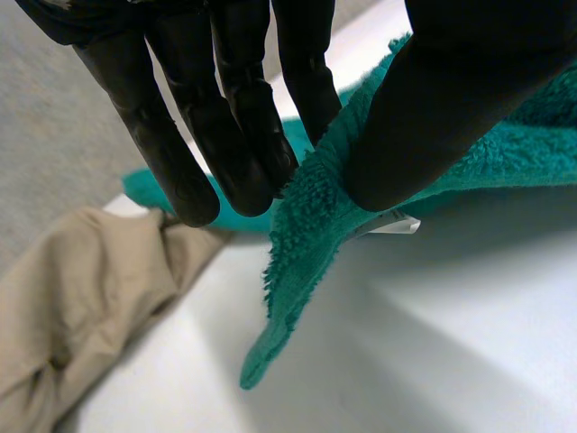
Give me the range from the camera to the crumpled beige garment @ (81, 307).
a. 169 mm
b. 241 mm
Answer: b.
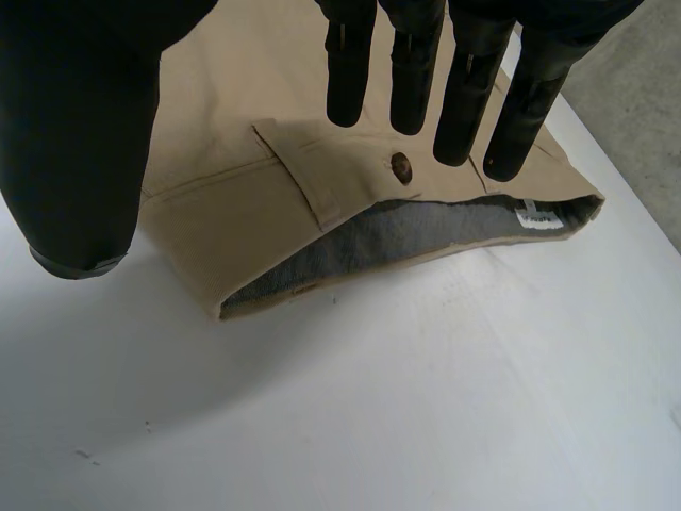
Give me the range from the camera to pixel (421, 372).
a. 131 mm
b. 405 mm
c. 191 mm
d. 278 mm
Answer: c.
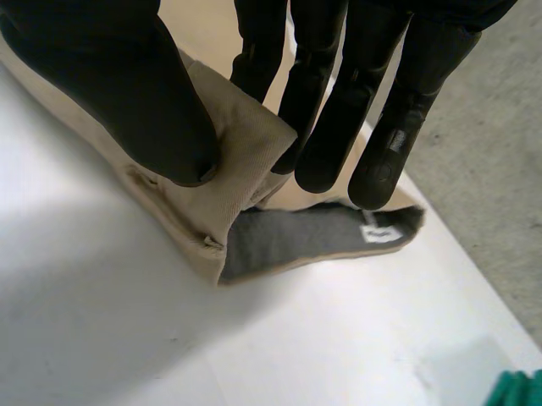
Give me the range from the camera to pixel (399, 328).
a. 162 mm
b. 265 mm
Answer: b.
